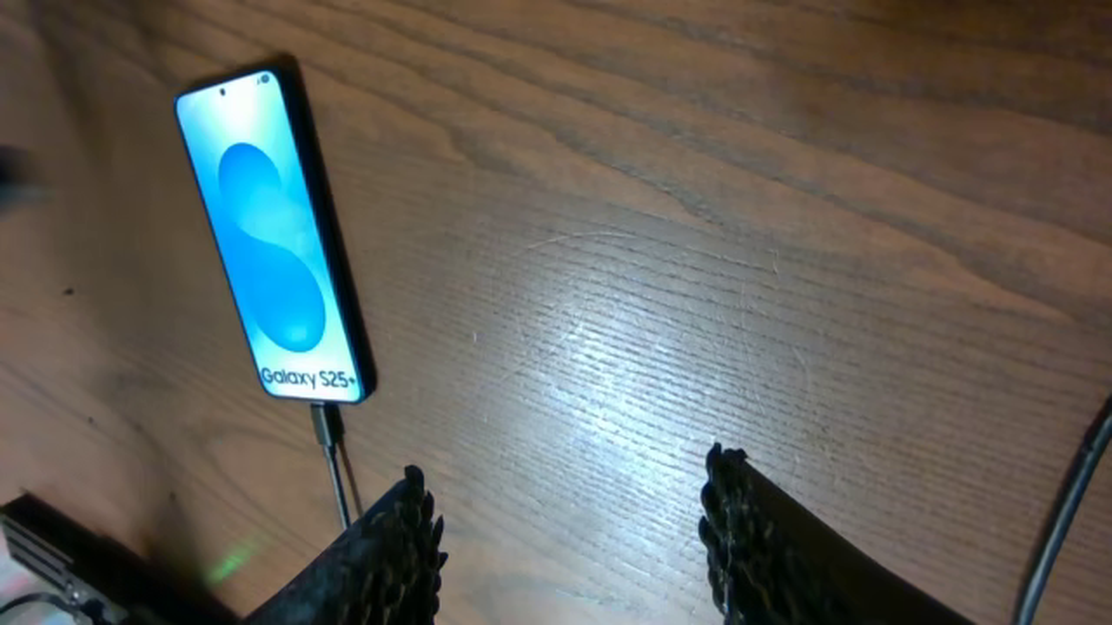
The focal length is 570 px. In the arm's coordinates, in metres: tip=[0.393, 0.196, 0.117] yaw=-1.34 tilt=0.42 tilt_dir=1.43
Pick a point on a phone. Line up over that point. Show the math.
Phone: pixel (245, 120)
Going straight down, the gripper lands at: (685, 317)
Error right in the picture ≈ -0.194 m
Error up in the picture ≈ 0.072 m
Picture right, in the arm's axes = (cos(yaw), sin(yaw)) = (cos(-1.34), sin(-1.34)) = (0.229, -0.973)
Picture up, in the arm's axes = (-sin(yaw), cos(yaw)) = (0.973, 0.229)
Move = error right × picture right + error up × picture up = -0.194 × (0.229, -0.973) + 0.072 × (0.973, 0.229) = (0.026, 0.205) m
Goal = tip + move = (0.393, 0.196) + (0.026, 0.205) = (0.419, 0.401) m
Length of the move = √(0.026² + 0.205²) = 0.207 m
Lined up to begin with (within 0.02 m)? 0.207 ≥ 0.02, so no
